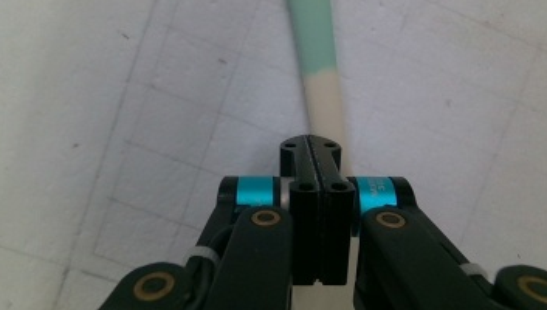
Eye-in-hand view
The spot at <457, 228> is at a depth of 12 cm.
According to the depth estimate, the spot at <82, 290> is 11 cm from the camera.
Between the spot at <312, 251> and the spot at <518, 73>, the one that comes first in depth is the spot at <312, 251>.
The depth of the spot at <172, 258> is 11 cm.
